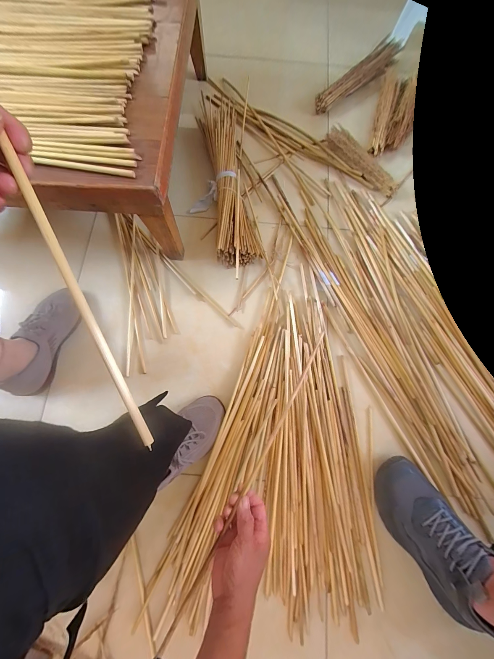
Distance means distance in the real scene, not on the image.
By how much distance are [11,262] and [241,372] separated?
66.4cm

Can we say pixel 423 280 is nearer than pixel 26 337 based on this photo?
No

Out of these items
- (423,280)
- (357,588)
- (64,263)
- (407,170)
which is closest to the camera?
(64,263)

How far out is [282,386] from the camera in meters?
0.543

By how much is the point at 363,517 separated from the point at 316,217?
2.273 ft

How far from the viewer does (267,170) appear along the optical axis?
2.319ft

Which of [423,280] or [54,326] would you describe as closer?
[54,326]

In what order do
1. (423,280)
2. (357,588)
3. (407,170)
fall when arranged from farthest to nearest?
(407,170), (423,280), (357,588)

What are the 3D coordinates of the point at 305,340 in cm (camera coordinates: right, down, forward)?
(13.2, 2.4, 56.8)

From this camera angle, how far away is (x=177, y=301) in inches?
23.71

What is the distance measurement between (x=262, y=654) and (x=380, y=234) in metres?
0.897

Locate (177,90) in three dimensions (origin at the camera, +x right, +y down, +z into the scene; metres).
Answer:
(-0.126, -0.430, 0.455)

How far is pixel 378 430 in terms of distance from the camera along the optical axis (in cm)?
54.1

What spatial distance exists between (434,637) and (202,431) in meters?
0.568

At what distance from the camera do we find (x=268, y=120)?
74.5 cm

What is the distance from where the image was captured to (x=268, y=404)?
53.1 cm

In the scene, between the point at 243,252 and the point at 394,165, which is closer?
the point at 243,252

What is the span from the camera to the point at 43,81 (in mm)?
430

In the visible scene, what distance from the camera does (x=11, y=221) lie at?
633 mm

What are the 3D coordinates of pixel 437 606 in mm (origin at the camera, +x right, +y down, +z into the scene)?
(355, 517, 471)

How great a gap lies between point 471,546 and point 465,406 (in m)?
0.254

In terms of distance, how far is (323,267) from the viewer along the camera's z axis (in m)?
0.623

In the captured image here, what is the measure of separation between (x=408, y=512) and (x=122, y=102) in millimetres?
883
